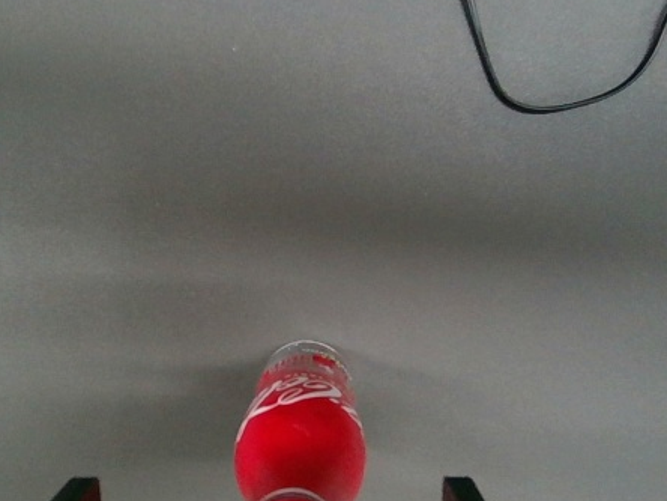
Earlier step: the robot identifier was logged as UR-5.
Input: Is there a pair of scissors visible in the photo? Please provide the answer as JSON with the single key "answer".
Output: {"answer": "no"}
Input: From the camera, how far is the surface at (122,205) in centimetres? Roughly is fine. Answer in JSON.
Output: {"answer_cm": 32}
Input: Which of the two, the surface at (482,29) or the bottle located at (298,455), is further from the camera? Answer in JSON.
Output: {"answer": "surface at (482,29)"}
Input: Taking depth into account, what's the distance between the surface at (482,29) and the surface at (323,0) in centimetres? Roughly is fine. Answer in JSON.
Output: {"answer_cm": 9}
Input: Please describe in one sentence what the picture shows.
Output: The picture shows a red Coca-Cola container on a plain grey surface, with a thin black cable at the upper right and dark gripper tips at the lower edge.
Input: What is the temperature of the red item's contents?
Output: The photo cannot show that.
Input: What distance is there between the bottle located at (298,455) and the surface at (443,83) in centimetres? Roughly is fine. Answer in JSON.
Output: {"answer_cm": 22}
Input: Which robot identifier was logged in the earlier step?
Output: UR-5
